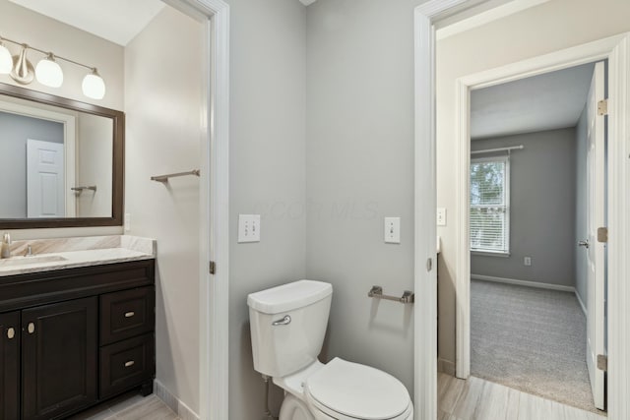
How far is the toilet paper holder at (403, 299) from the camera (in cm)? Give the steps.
Edges: (368, 291), (414, 298)
Real span ≈ 21.2 cm
Apparent span = √((414 - 368)² + (298 - 291)²) = 47 px
Focal length ≈ 300 px
Depth = focal length × real span / apparent span = 300 × 21.2 / 47 = 135.3 cm
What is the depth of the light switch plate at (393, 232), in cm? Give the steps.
Edges: (392, 216), (392, 243)
Real span ≈ 12.6 cm
Apparent span = 243 - 216 = 27 px
Depth = focal length × real span / apparent span = 300 × 12.6 / 27 = 140.0 cm
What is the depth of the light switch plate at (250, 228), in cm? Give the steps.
Edges: (248, 214), (248, 242)
Real span ≈ 13.7 cm
Apparent span = 242 - 214 = 28 px
Depth = focal length × real span / apparent span = 300 × 13.7 / 28 = 146.8 cm
